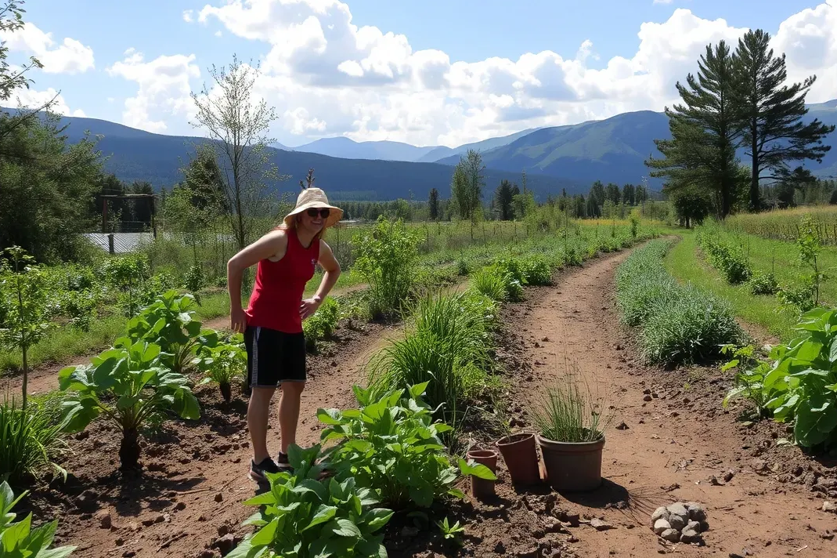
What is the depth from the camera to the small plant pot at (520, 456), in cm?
373.4
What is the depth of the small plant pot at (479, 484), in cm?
349.7
